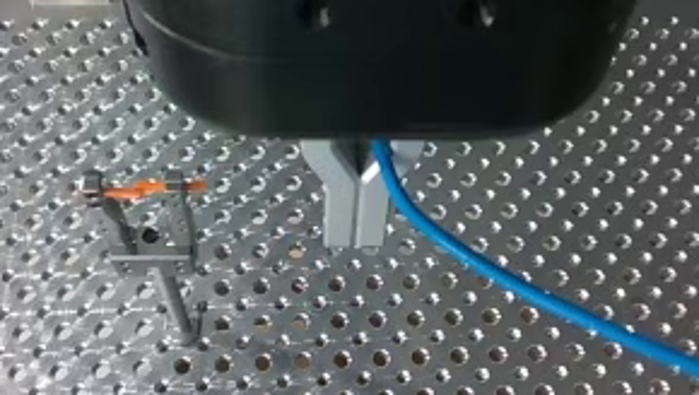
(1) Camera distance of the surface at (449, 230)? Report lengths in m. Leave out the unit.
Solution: 0.407
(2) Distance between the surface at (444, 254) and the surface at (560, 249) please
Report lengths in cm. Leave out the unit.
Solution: 6.4
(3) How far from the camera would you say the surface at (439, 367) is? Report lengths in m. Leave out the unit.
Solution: 0.376
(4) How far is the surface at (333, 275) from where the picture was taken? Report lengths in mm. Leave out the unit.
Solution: 390
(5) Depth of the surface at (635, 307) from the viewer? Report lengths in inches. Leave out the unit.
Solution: 15.9
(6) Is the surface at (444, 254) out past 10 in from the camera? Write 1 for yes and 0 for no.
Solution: 1
